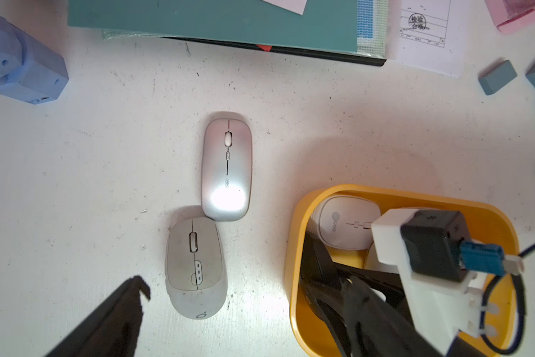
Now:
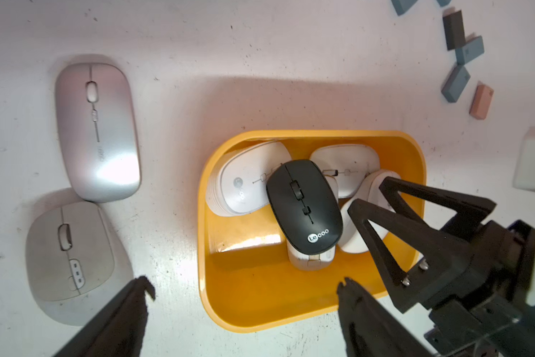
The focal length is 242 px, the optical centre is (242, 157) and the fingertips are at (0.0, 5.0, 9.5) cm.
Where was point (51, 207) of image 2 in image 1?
[183, 218]
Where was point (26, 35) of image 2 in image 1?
[191, 97]
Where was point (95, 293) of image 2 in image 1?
[207, 292]
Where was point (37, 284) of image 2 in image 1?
[171, 273]
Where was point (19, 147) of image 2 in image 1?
[172, 171]
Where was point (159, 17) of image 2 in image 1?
[277, 88]
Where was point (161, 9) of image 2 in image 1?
[279, 83]
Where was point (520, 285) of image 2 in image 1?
out of view
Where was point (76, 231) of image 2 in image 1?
[201, 239]
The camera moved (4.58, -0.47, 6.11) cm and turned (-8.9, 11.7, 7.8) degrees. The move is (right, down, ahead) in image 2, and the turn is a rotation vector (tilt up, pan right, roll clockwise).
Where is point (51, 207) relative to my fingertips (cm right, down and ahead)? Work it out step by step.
Match in image 1: (183, 218)
Lens distortion: small
With the camera's turn undone = (183, 218) rotated by (8.9, -11.7, -7.8) degrees = (137, 193)
Parallax in x = 137 - 51 = 86 px
Pixels from centre = 137 - 242 = -105 px
Depth = (focal length · move right - pixels from centre · move ahead) / parallax = (242 · 4.58 - (-105) · 6.11) / 86 = (1108.36 - (-641.55)) / 86 = 1749.91 / 86 = 20.3 cm
Right of the camera ≈ -16.1 cm
Down from the camera ≈ 4.0 cm
Offset = (right, down, depth) - fingertips = (-16.1, 4.0, 20.3) - (0.0, 5.0, 9.5) = (-16.1, -1.0, 10.8) cm
Would the fingertips close on that exact spot? no
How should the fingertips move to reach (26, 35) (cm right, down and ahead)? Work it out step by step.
Match in image 1: (191, 97)
Lens distortion: small
With the camera's turn undone = (191, 97) rotated by (8.9, -11.7, -7.8) degrees = (120, 61)
Parallax in x = 120 - 26 = 94 px
Pixels from centre = 120 - 242 = -122 px
Depth = (focal length · move right - pixels from centre · move ahead) / parallax = (242 · 4.58 - (-122) · 6.11) / 94 = (1108.36 - (-745.42)) / 94 = 1853.78 / 94 = 19.7 cm
Right of the camera ≈ -17.7 cm
Down from the camera ≈ -9.4 cm
Offset = (right, down, depth) - fingertips = (-17.7, -9.4, 19.7) - (0.0, 5.0, 9.5) = (-17.7, -14.4, 10.2) cm
Would the fingertips close on that exact spot? no
